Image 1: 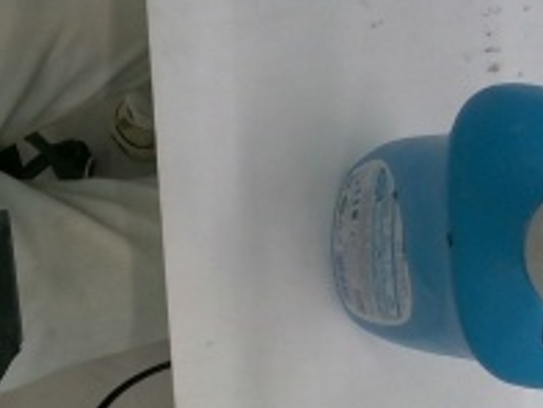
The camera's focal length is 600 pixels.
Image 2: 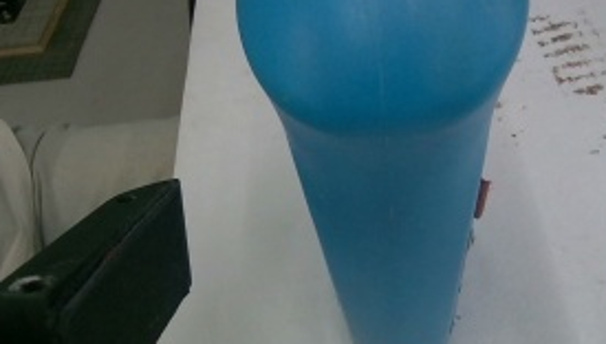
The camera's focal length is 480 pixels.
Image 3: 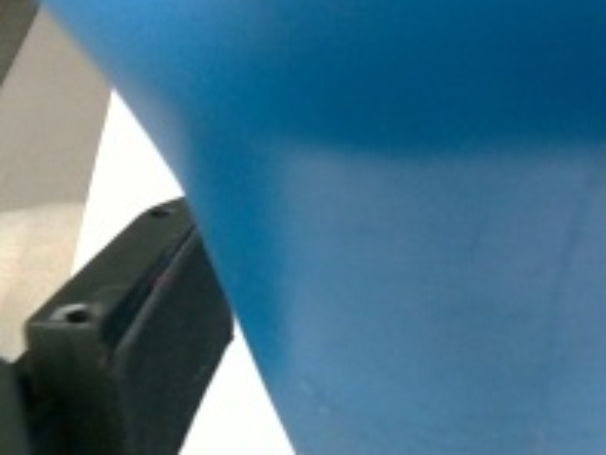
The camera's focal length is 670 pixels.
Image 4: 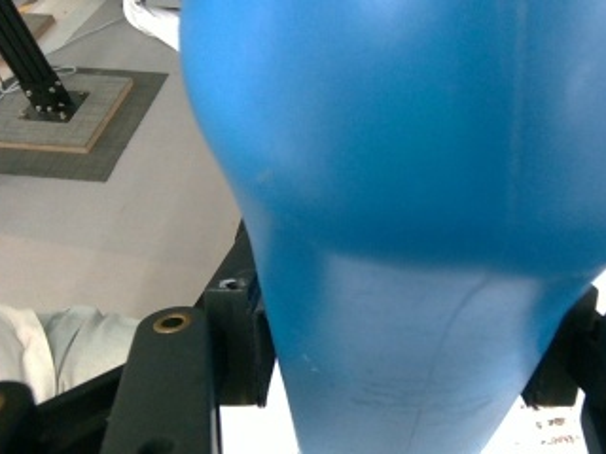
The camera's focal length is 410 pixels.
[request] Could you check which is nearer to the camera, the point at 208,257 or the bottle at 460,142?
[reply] the bottle at 460,142
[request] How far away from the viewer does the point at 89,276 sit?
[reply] 111.8 cm
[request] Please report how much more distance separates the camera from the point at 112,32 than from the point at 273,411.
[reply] 151.8 cm
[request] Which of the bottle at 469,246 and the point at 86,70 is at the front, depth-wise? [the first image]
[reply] the bottle at 469,246
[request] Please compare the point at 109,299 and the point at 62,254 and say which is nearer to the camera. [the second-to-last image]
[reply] the point at 109,299
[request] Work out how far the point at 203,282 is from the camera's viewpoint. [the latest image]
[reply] 109.4 cm
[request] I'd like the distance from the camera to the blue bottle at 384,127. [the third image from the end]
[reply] 7.4 cm
